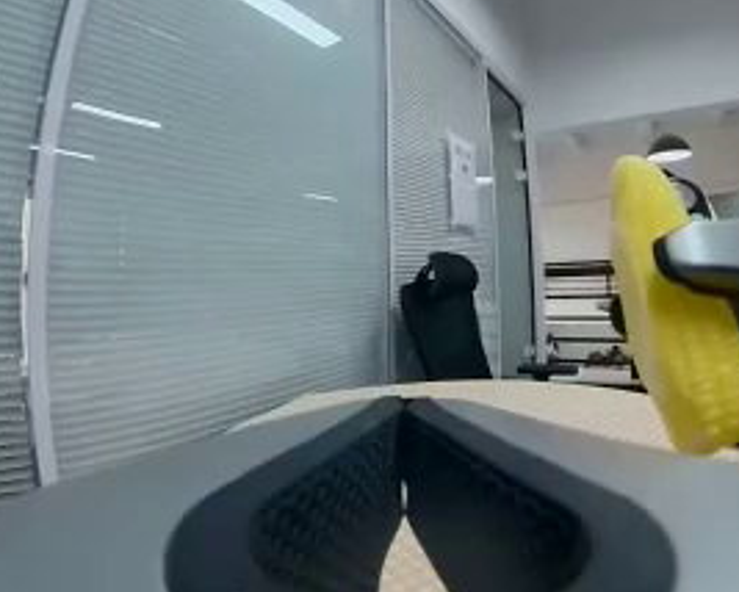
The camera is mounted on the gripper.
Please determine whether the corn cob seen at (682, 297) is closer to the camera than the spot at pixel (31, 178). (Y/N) Y
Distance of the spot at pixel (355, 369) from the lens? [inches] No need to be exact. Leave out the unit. 55
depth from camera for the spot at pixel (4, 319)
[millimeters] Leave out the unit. 610
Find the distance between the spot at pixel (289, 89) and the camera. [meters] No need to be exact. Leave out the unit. 1.08
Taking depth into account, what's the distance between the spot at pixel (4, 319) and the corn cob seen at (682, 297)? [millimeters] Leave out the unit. 892
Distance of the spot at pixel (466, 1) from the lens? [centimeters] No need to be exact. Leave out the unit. 208
